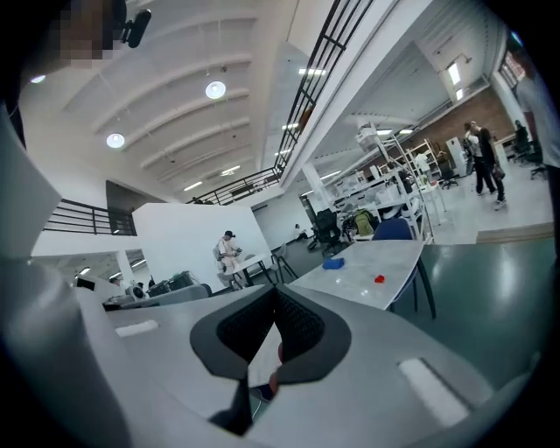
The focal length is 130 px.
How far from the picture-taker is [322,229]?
8.926 feet

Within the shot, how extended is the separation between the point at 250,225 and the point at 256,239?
1.476ft

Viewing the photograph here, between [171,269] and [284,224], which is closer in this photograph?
[171,269]

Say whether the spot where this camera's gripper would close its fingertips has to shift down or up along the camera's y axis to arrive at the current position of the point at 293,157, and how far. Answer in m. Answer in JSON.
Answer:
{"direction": "up", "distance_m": 1.786}

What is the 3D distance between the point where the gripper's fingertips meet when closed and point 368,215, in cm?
214.3

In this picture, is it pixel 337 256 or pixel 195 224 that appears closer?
pixel 337 256

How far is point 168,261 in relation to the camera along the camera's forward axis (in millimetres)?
3176

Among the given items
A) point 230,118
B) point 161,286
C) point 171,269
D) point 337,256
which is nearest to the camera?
point 337,256

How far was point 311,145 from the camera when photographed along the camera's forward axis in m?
2.653

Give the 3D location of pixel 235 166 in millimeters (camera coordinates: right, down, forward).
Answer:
(-2695, -3409, 7845)

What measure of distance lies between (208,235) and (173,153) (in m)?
4.435

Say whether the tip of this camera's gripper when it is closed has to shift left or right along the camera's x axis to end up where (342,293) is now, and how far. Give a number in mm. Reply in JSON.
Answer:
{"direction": "right", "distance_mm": 330}

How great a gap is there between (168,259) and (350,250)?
14.798ft

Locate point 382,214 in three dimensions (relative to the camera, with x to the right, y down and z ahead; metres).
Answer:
(1.840, -0.101, 1.989)

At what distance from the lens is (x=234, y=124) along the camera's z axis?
194.75 inches

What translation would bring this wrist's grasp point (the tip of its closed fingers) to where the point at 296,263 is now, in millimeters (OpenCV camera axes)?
(483, 1113, 3348)

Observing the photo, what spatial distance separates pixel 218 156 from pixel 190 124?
2465 mm

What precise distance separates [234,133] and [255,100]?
2.110 metres

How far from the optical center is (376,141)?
146.9cm

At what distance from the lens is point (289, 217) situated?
6049 millimetres

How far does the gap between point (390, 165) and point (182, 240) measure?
4.914 meters

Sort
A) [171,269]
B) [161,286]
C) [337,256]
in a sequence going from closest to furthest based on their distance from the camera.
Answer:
[337,256], [161,286], [171,269]

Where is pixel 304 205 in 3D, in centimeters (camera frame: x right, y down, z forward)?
(127.3, -74.1, 628.3)

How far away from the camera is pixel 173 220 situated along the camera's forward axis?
132.08 inches

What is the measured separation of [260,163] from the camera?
715.5 cm

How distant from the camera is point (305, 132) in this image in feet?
8.077

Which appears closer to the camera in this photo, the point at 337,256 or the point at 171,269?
the point at 337,256
